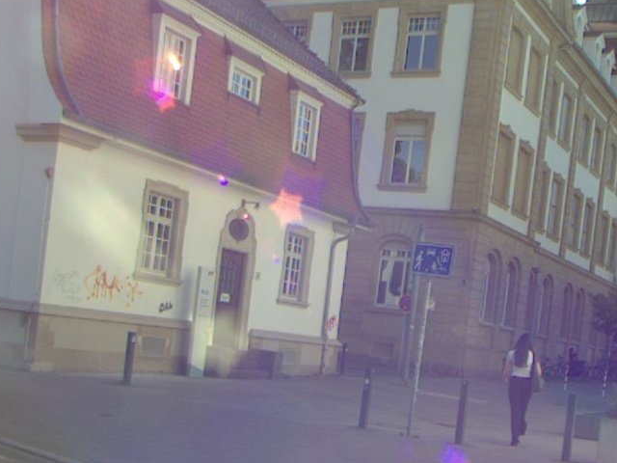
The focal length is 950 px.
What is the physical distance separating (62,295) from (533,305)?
30.9m

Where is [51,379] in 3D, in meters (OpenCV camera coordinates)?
(-4.50, 2.50, 16.61)

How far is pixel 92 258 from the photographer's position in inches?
717

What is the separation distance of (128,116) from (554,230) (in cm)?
3227

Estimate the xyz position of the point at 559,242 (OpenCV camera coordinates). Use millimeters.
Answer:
(12419, 587, 47084)

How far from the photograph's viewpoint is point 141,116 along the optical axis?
1923 cm

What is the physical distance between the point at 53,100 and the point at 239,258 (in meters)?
7.00

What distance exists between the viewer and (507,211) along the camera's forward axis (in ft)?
127

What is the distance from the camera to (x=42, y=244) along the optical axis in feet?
56.7

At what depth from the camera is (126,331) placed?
1898cm

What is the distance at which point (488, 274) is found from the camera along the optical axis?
38537 millimetres

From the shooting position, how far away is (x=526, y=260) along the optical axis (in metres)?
41.2

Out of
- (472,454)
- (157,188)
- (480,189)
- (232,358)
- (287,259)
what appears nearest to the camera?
(472,454)

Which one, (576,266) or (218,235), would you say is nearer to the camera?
(218,235)

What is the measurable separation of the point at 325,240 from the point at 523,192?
693 inches

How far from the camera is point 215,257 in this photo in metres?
21.6

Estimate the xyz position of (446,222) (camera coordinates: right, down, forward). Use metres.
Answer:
(5.26, -0.28, 36.35)

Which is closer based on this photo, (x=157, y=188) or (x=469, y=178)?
(x=157, y=188)

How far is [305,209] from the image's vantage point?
24.0 meters

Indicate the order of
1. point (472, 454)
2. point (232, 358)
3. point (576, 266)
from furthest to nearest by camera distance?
point (576, 266) > point (232, 358) > point (472, 454)

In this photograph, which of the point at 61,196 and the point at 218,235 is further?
the point at 218,235

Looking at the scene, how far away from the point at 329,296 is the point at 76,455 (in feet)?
53.4

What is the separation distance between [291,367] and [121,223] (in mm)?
7432
